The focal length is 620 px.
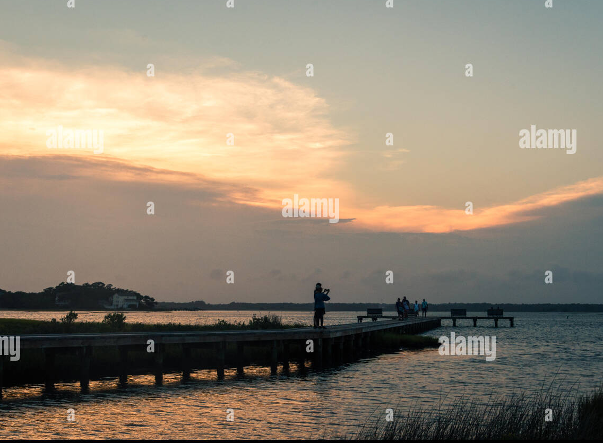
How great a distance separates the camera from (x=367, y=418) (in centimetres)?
1790

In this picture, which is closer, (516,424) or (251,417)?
(516,424)

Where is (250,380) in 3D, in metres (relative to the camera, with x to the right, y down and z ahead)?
(-2.26, 7.03, 27.09)

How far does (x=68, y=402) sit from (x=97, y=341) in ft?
10.6

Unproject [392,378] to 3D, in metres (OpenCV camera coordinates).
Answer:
(4.23, 7.33, 28.65)

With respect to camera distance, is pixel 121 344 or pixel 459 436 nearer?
pixel 459 436

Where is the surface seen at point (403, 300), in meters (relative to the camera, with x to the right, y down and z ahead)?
(12.31, 9.47, 73.91)

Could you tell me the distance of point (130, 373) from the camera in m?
28.2

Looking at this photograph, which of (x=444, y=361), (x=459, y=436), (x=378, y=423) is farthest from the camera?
(x=444, y=361)

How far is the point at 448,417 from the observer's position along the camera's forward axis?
1766cm

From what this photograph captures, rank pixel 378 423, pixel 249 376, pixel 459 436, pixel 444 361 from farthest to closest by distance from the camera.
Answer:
pixel 444 361
pixel 249 376
pixel 378 423
pixel 459 436

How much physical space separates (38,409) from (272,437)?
813cm

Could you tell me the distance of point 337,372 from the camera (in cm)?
3091

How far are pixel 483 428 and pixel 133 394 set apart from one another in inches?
496

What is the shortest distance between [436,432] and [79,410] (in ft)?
36.0

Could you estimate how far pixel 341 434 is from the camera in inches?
613

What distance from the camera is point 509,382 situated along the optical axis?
27076 mm

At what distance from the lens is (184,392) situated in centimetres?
2285

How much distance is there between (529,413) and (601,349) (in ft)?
119

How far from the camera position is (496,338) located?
67.0 meters

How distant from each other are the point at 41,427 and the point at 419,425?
31.8ft

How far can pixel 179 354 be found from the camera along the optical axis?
31.2 meters

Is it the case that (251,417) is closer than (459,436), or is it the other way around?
(459,436)
